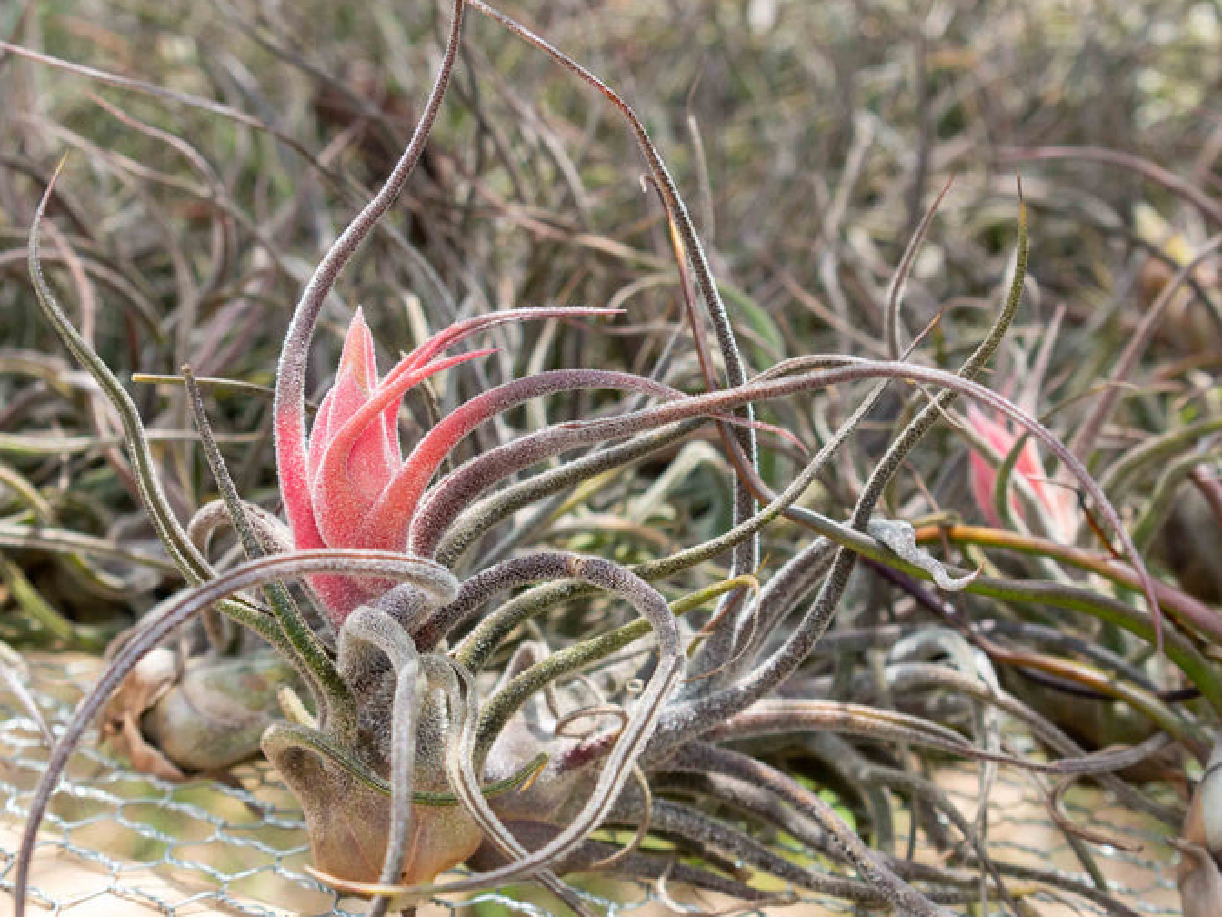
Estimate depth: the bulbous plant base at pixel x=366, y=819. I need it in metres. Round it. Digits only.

0.29

